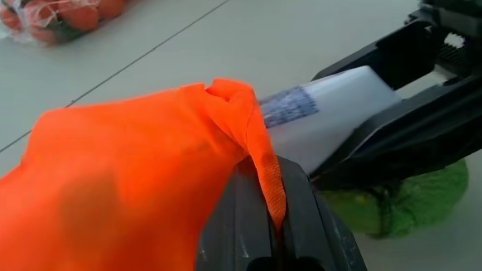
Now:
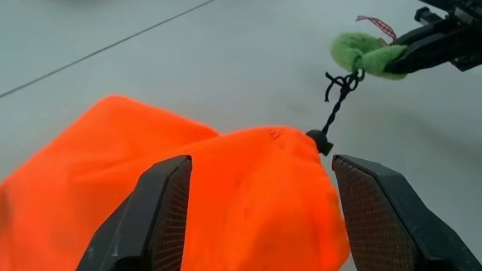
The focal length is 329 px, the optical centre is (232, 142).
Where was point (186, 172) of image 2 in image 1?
on the gripper
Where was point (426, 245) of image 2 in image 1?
on the gripper
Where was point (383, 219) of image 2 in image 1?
on the gripper
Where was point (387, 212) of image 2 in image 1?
on the gripper
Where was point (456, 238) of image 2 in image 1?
on the gripper
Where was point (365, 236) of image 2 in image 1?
on the gripper
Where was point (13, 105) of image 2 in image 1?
out of view
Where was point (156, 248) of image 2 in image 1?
on the gripper
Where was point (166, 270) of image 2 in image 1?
on the gripper
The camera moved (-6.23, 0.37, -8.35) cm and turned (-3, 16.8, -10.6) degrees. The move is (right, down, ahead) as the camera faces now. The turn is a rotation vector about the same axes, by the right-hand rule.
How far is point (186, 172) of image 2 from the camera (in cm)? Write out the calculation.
In image 1: it moves with the camera, so can't triangulate
Estimated depth ≈ 9.4 cm
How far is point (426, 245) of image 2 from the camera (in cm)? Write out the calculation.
In image 1: it moves with the camera, so can't triangulate
Estimated depth ≈ 6.0 cm
